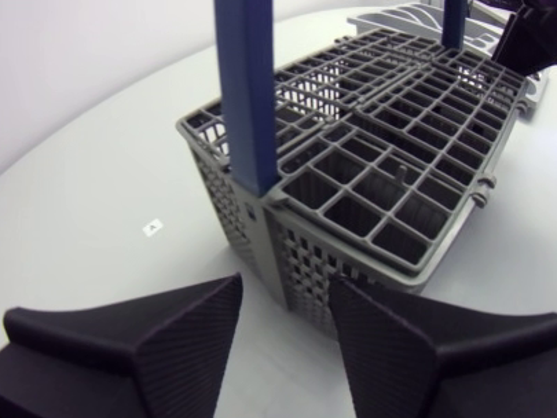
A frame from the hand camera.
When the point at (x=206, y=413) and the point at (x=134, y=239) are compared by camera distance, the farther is the point at (x=134, y=239).
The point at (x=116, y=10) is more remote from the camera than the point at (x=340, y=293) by 33 cm.
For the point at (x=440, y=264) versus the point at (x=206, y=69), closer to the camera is the point at (x=440, y=264).
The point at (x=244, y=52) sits 9 cm from the camera.
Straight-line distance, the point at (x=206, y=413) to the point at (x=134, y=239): 22 cm.
